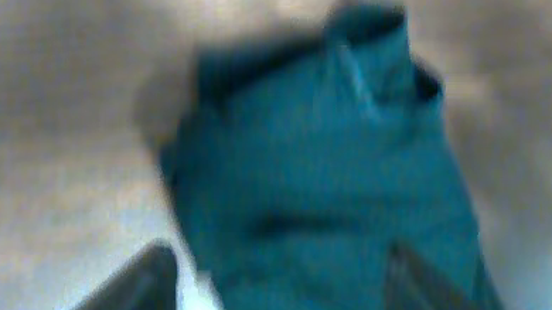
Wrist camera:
Operator: Distance the end effector must still advance to draw even with the cloth located at (x=313, y=177)?
Robot: 10.0 centimeters
Operator: In order to align with the cloth located at (x=313, y=177), should the arm translate left or right?
Robot: right
